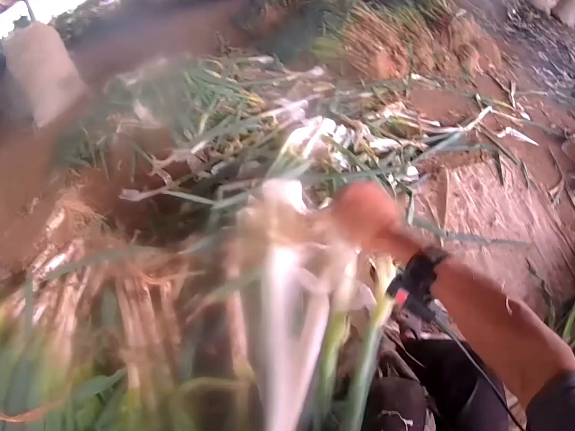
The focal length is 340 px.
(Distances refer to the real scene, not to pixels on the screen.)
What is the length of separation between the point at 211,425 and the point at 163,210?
0.929m

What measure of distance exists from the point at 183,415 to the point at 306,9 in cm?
235.3

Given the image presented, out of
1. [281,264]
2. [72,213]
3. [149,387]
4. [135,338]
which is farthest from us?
[72,213]

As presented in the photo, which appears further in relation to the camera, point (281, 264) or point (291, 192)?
point (291, 192)

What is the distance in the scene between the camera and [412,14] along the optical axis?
1.799m

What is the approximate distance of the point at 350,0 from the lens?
177.7cm

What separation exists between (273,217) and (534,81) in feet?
6.258

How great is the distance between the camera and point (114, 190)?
1.407 m

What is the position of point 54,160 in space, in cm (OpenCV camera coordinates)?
(-140.0, -33.7, 166.0)

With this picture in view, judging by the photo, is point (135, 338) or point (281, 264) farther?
point (135, 338)

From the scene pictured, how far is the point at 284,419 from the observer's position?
314 millimetres

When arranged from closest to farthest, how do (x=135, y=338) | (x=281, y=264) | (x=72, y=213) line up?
(x=281, y=264), (x=135, y=338), (x=72, y=213)

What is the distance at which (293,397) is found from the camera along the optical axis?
333 millimetres

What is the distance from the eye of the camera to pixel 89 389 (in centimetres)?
46.9

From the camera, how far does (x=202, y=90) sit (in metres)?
1.643

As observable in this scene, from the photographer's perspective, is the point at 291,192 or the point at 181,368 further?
the point at 291,192

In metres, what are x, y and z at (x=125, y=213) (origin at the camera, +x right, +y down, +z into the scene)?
(-0.676, -0.007, 1.294)

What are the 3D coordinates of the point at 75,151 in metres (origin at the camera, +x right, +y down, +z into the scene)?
(-1.203, -0.368, 1.618)

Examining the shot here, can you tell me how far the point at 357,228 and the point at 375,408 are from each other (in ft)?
0.801

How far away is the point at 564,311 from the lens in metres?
0.739

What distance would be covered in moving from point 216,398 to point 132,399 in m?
0.152

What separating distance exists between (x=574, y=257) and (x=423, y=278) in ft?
3.301

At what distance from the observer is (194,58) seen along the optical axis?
1.765 meters
